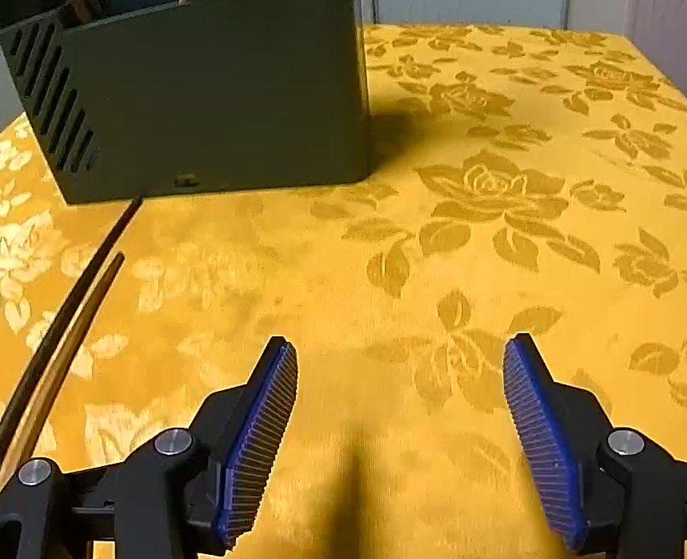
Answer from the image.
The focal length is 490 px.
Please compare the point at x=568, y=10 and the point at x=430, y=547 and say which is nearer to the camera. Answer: The point at x=430, y=547 is closest.
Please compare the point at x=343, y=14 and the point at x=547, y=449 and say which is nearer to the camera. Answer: The point at x=547, y=449 is closest.
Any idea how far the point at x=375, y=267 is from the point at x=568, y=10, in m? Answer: Approximately 0.865 m.
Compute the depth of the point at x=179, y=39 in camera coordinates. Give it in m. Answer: Roughly 0.210 m from the viewpoint.
